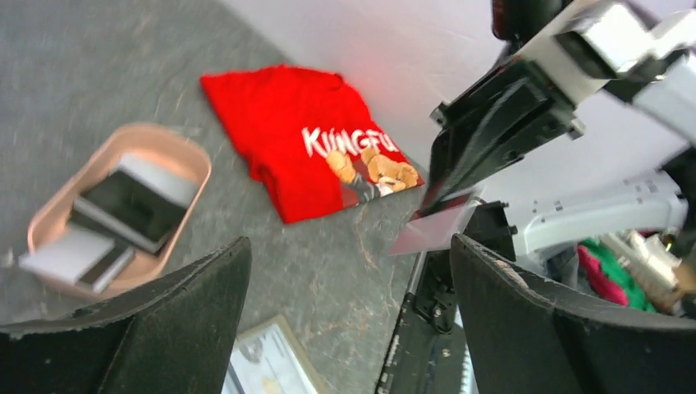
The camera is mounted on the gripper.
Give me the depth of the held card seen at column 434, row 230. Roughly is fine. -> 0.25 m
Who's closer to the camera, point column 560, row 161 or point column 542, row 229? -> point column 542, row 229
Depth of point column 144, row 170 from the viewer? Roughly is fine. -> 0.39 m
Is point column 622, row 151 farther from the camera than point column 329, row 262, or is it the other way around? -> point column 622, row 151
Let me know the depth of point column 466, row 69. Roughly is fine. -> 0.69 m
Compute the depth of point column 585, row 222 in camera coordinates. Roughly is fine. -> 0.44 m
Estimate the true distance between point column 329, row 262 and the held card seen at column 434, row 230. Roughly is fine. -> 0.25 m
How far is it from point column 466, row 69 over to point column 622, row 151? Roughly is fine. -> 0.34 m
